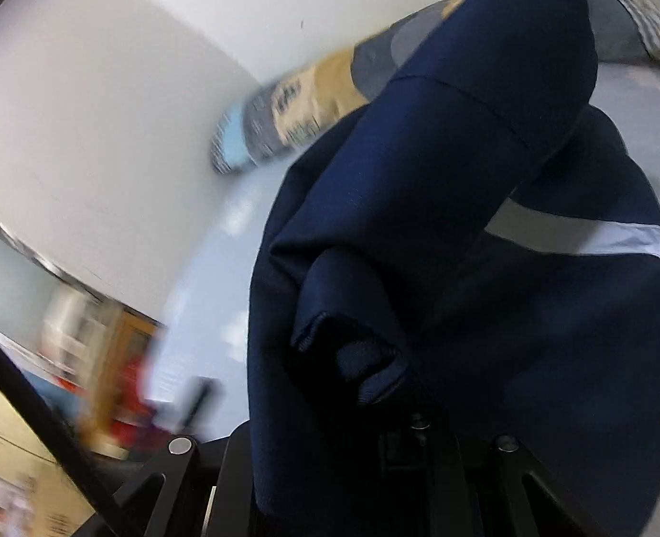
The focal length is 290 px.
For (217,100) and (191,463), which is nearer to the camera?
(191,463)

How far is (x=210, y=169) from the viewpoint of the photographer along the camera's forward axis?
3.054 ft

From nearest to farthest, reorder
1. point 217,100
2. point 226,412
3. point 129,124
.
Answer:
point 226,412, point 129,124, point 217,100

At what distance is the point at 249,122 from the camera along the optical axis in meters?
0.656

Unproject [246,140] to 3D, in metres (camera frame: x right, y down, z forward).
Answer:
(-0.217, -0.336, 0.694)

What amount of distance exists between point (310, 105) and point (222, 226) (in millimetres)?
328

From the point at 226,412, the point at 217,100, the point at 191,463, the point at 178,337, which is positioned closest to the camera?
the point at 191,463

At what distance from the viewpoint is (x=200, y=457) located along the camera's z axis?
0.064 meters

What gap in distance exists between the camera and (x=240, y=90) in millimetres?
1003

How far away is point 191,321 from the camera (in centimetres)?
44.8

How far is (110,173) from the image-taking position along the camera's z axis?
0.664 metres

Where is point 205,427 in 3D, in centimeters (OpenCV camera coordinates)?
(-14.8, 18.4, 28.6)

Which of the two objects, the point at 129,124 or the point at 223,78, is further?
the point at 223,78

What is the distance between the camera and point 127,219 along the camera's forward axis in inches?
28.33

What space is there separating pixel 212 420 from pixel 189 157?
2.862 ft

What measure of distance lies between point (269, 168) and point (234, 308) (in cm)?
35.3

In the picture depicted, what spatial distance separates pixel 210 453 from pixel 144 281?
877 mm

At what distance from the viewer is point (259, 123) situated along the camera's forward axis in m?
0.646

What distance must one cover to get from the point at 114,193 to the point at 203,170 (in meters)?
0.327

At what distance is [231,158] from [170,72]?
1.624ft

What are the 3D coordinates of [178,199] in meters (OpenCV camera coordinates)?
(-0.491, -0.228, 0.845)

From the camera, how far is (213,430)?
0.275m

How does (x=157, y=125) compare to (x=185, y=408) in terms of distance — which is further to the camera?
(x=157, y=125)
